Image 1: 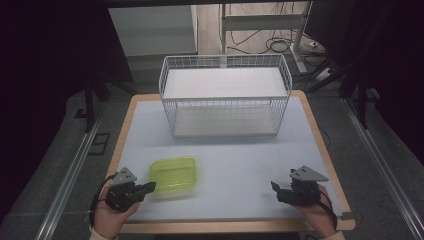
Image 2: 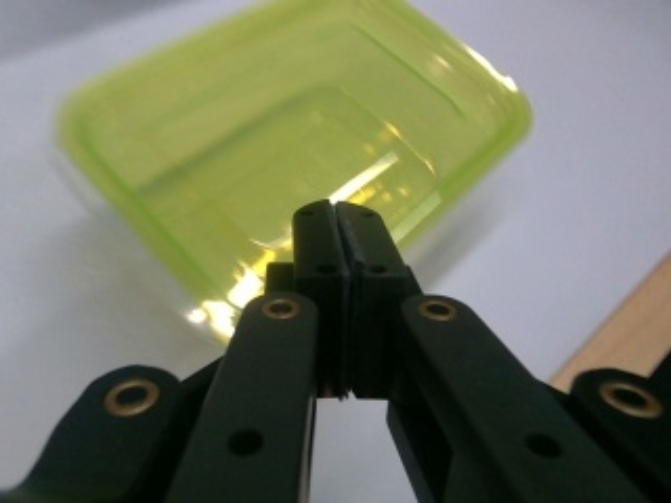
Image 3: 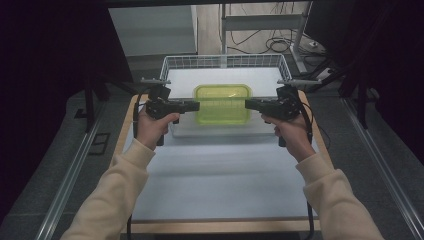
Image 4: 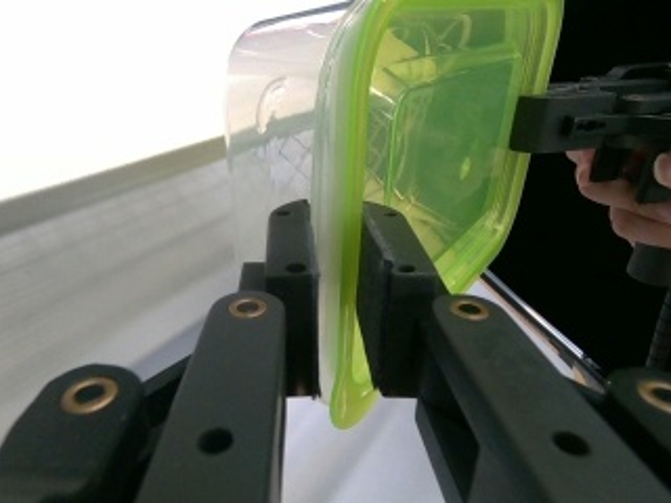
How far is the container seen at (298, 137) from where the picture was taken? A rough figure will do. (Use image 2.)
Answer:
22 cm
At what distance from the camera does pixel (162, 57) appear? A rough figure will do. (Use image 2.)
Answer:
22 cm
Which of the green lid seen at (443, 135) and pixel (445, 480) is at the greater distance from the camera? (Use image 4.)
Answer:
the green lid seen at (443, 135)
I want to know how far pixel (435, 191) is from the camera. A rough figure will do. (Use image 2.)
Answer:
22 cm
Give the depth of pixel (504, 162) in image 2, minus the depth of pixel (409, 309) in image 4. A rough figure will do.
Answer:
16 cm
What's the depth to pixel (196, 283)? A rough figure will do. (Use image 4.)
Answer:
36 cm
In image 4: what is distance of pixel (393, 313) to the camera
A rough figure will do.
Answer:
8 cm
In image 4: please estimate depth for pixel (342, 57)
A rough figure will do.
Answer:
9 cm
